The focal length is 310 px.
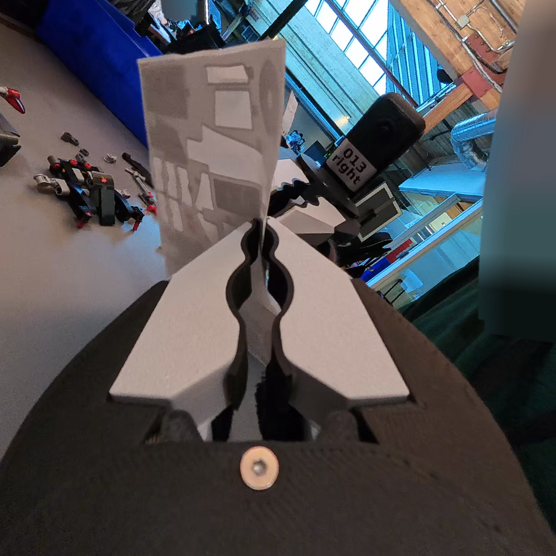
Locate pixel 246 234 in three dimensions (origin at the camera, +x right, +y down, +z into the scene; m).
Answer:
(-0.013, -0.018, 0.117)

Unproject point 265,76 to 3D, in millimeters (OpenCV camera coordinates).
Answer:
(-4, -64, 92)

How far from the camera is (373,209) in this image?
187.6cm

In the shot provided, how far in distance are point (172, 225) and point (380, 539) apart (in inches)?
5.77

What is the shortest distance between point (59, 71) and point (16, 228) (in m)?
0.358

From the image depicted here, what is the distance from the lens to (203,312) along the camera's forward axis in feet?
0.273

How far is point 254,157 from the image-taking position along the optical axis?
11.1 centimetres

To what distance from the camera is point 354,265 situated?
2439 mm

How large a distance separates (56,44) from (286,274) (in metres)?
0.587

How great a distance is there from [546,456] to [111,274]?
1.086 ft

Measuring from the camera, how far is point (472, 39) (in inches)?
134.91

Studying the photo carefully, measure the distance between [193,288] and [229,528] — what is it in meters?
0.058

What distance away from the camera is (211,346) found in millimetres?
75

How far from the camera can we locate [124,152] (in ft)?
1.283

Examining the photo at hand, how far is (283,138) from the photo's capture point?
98.28 inches

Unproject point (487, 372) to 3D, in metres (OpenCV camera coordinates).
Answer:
(0.181, 0.079, 0.291)

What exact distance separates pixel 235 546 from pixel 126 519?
16 millimetres

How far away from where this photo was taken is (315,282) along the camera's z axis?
95mm
